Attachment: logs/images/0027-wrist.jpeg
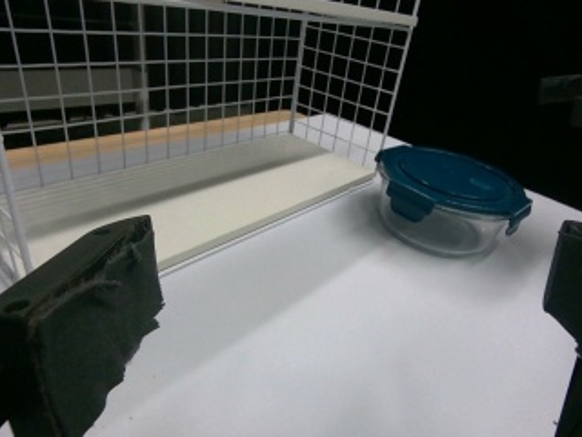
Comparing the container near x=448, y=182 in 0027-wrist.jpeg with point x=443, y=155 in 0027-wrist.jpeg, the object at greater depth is point x=443, y=155 in 0027-wrist.jpeg.
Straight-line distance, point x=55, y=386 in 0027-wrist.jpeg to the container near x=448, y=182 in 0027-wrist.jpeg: 37 centimeters.
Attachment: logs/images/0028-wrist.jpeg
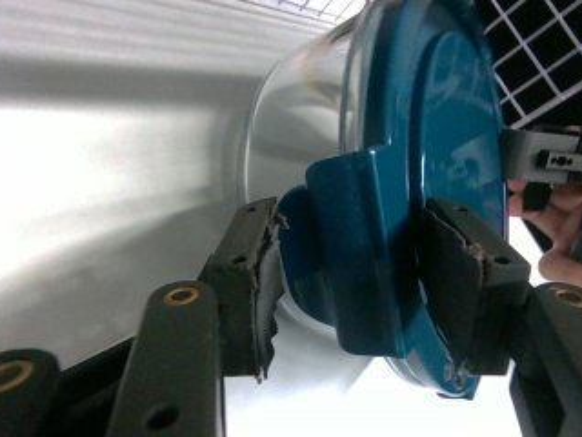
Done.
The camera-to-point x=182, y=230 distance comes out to 14 centimeters.
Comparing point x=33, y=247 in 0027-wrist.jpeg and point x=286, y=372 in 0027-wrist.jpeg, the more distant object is point x=33, y=247 in 0027-wrist.jpeg.
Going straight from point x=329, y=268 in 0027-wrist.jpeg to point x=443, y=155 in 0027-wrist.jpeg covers 20 centimeters.
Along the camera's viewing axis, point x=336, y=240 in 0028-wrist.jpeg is 10 centimeters out.
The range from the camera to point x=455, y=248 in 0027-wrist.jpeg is 38 centimeters.
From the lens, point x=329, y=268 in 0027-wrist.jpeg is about 34 centimeters away.
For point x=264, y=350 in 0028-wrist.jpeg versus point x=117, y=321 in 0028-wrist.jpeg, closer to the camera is point x=264, y=350 in 0028-wrist.jpeg.
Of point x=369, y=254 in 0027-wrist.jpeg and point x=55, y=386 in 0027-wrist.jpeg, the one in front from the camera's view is point x=55, y=386 in 0027-wrist.jpeg.
